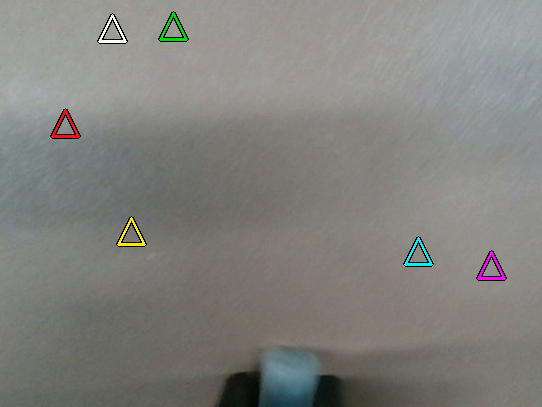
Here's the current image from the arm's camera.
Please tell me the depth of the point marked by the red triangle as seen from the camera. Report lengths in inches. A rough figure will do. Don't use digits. Six inches
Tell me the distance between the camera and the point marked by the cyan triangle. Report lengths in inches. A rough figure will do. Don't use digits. Six inches
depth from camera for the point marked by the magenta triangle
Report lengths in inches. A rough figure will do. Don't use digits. Six inches
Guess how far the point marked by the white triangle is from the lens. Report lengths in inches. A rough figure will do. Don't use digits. Six inches
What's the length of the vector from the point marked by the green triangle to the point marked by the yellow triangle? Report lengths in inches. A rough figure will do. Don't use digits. Two inches
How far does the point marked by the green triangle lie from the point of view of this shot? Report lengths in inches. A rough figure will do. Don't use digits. Six inches
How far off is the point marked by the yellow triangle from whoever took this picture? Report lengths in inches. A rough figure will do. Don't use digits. Six inches
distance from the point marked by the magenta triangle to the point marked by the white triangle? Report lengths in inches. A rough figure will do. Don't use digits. Five inches
